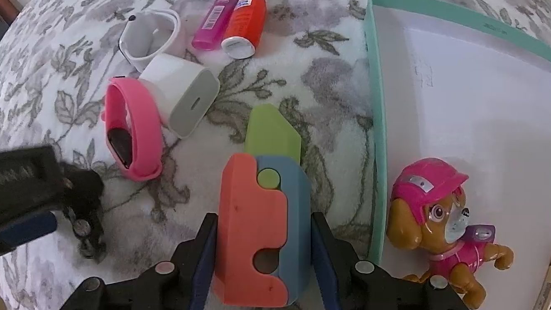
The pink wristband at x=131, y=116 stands 42 millimetres high.
